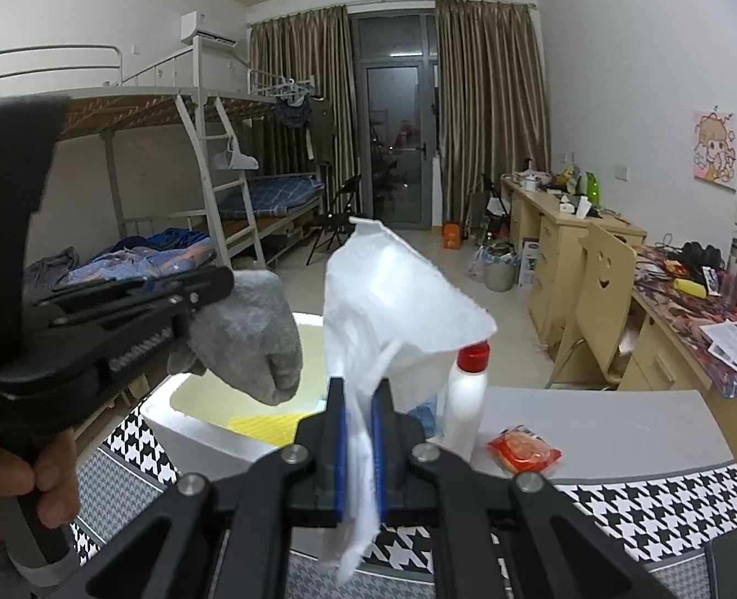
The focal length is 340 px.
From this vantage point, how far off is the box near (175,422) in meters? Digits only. 0.20
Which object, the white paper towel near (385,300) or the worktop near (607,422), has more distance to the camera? worktop
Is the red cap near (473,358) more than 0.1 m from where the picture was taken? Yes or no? yes
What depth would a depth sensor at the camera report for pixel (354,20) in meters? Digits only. 2.90
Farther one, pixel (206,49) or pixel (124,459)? pixel (206,49)
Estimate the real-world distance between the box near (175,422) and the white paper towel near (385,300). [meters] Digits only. 0.19
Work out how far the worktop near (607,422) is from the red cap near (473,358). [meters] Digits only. 0.29
